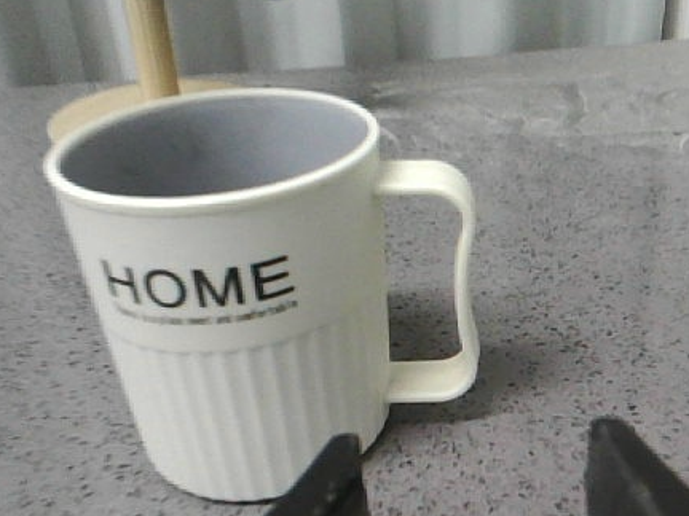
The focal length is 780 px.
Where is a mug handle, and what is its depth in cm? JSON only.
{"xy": [420, 379], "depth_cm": 25.0}
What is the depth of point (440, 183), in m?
0.210
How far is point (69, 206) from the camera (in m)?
0.185
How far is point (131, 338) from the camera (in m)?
0.199
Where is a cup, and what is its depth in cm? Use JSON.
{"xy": [220, 209], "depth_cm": 17.6}
